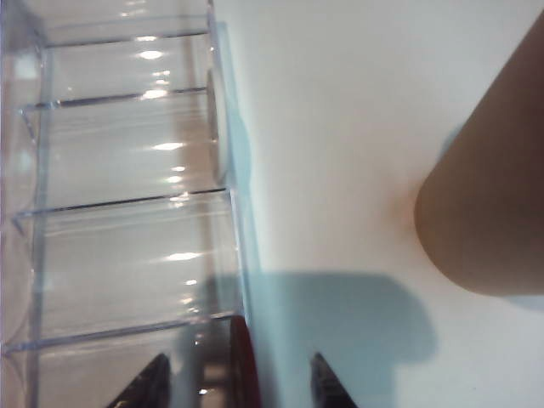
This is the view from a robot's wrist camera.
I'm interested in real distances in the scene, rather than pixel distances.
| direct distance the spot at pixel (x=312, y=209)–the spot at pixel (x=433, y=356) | 6 cm |
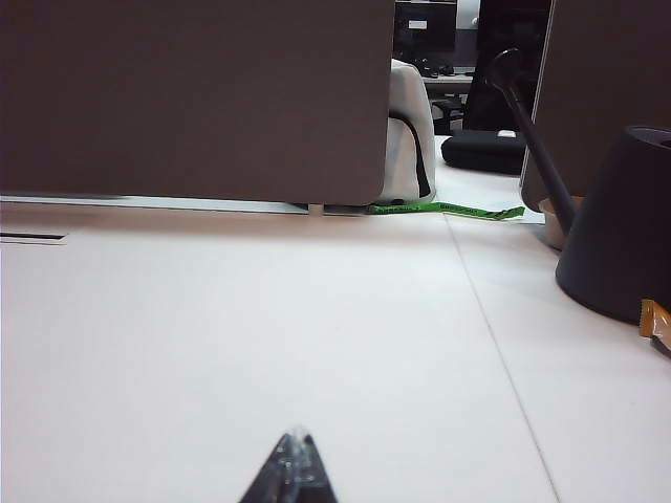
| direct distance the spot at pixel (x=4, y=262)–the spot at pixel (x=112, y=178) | 20 cm |
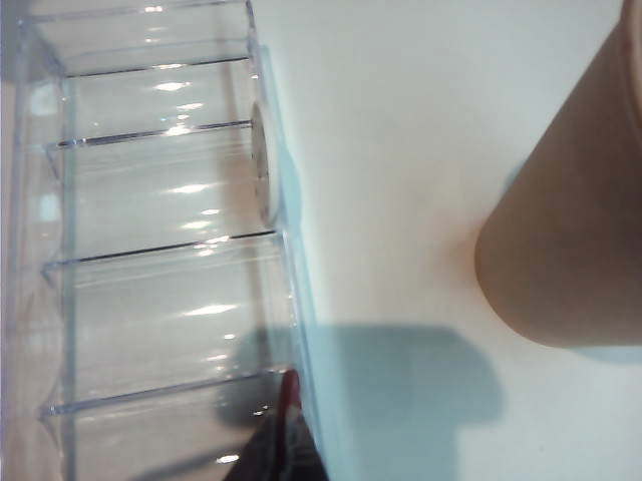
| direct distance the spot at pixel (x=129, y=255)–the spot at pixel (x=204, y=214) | 3 cm |
